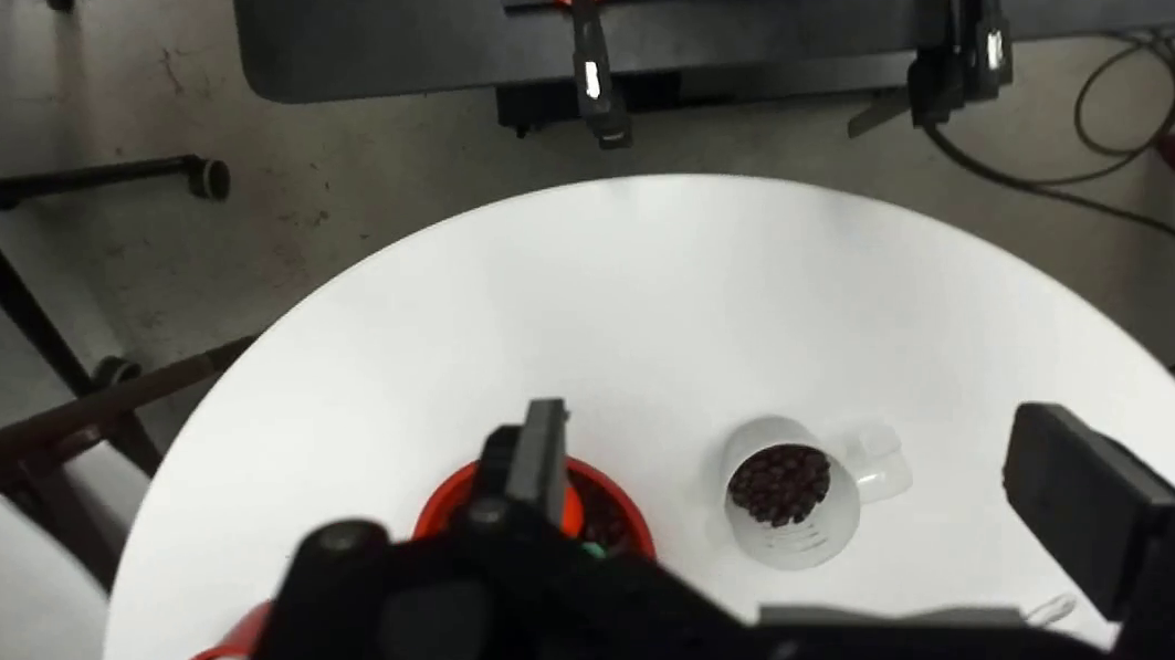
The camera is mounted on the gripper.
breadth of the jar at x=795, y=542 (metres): 0.12
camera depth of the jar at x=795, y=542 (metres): 0.58
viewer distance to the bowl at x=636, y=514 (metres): 0.55
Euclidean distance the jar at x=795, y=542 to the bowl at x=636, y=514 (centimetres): 12
